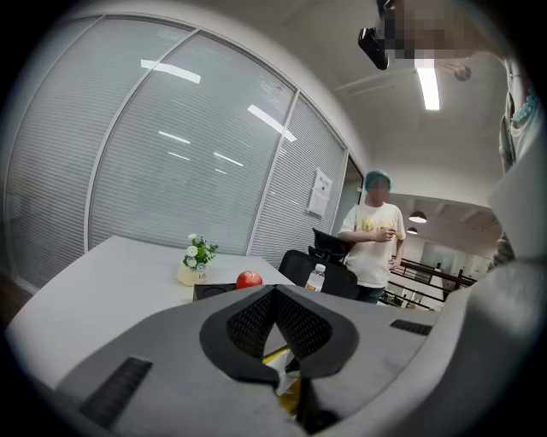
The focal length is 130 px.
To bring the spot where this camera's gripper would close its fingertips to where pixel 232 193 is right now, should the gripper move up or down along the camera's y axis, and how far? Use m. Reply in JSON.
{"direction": "up", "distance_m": 0.232}

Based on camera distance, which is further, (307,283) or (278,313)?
(307,283)

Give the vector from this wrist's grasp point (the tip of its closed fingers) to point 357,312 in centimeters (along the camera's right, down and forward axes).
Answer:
(3.6, -0.4, -5.8)

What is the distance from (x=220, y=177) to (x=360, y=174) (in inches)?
99.09

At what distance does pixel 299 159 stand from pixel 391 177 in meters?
2.339

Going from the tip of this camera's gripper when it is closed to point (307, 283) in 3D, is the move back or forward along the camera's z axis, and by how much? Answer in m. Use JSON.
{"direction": "forward", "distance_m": 0.407}

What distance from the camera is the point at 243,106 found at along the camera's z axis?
782mm

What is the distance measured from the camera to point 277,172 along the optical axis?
41.55 inches

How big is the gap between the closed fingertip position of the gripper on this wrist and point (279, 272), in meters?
0.763

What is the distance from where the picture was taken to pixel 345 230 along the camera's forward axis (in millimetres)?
999

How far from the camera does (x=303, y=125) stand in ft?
3.774

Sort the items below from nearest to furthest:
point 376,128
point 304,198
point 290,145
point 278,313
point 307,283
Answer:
1. point 278,313
2. point 307,283
3. point 290,145
4. point 304,198
5. point 376,128

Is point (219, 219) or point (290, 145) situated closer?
point (219, 219)

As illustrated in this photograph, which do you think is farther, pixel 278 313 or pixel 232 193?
pixel 232 193

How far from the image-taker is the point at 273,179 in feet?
3.416

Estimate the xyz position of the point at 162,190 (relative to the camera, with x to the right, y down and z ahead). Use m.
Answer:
(-0.655, -0.166, 0.617)

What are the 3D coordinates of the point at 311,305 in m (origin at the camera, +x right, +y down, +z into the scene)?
(0.023, 0.053, 0.067)

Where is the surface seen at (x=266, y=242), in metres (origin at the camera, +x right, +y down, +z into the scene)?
(-0.064, 0.208, 1.096)

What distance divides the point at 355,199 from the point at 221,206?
99.41 inches

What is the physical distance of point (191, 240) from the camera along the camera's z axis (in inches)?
18.71

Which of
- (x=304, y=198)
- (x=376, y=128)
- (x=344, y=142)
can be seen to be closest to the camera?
(x=304, y=198)

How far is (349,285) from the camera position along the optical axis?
75.4 cm

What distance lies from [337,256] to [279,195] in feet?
2.352

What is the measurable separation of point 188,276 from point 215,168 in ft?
2.180

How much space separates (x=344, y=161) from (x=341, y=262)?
147.8 centimetres

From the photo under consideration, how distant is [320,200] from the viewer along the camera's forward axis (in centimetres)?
143.4

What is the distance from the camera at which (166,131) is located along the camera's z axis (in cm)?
55.2
